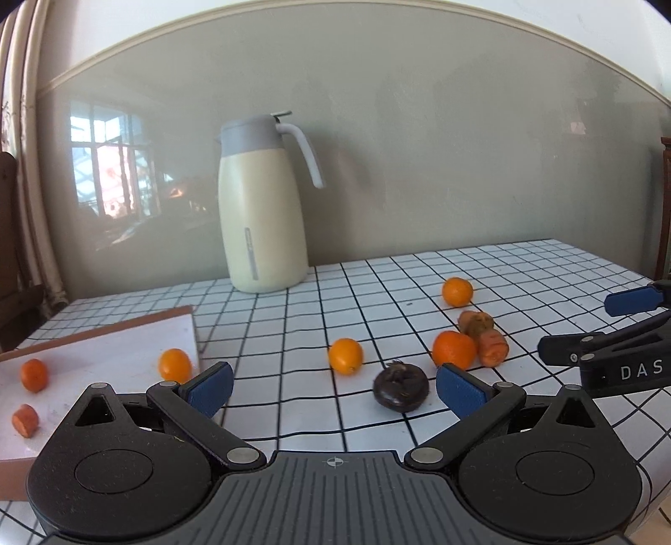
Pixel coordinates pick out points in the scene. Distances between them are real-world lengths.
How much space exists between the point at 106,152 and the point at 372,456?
740 mm

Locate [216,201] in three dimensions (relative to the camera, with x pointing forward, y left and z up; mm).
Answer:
(565, 232, 172)

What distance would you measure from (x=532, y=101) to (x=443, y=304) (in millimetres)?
590

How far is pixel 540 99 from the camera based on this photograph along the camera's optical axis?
1.761 feet

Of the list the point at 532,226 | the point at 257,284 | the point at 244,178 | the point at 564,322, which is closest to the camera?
the point at 564,322

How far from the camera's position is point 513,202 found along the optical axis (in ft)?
2.033

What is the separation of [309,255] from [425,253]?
22.9 centimetres

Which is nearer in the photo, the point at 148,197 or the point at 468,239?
the point at 148,197

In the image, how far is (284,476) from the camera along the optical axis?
0.055m

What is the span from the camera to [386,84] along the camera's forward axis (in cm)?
51.6

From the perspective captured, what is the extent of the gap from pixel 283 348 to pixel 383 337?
4.22 inches

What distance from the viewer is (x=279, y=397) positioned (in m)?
0.255

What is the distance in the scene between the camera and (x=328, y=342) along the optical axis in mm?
334

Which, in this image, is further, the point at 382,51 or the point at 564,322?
the point at 382,51

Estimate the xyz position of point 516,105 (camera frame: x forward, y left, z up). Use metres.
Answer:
(0.542, -0.414, 0.424)

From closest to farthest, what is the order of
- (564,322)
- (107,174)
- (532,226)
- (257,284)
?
(564,322) < (257,284) < (107,174) < (532,226)

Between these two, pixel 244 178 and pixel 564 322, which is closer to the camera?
pixel 564 322

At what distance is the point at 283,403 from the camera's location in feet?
0.817

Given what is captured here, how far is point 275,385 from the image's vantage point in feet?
0.891

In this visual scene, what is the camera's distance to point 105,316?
17.75 inches

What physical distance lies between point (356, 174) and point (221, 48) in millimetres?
390

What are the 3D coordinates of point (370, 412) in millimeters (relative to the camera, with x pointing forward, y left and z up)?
(229, -27, -94)

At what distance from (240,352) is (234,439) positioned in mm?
276
